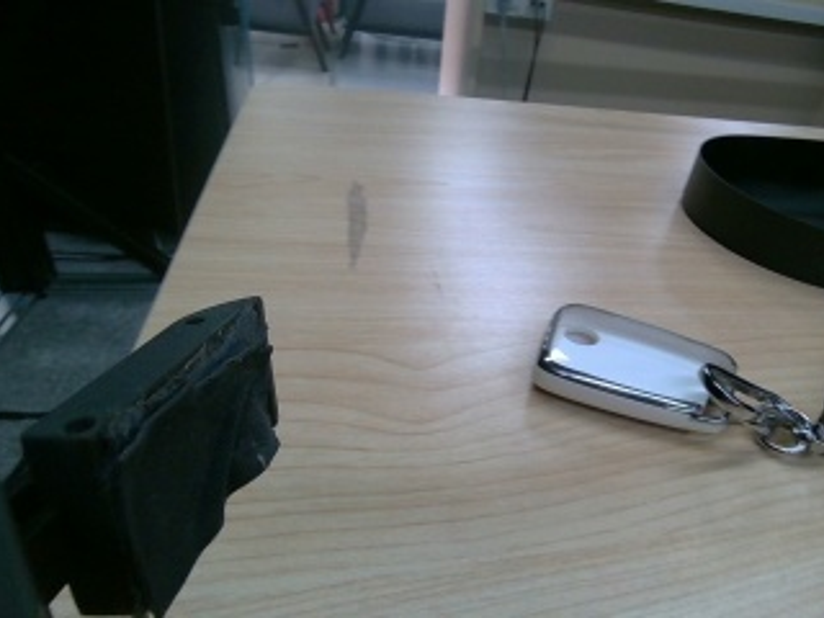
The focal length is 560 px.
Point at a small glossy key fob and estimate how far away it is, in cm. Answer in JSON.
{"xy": [619, 366], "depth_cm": 18.8}
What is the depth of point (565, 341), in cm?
19.5
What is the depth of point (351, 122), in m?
0.388
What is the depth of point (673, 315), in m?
0.243
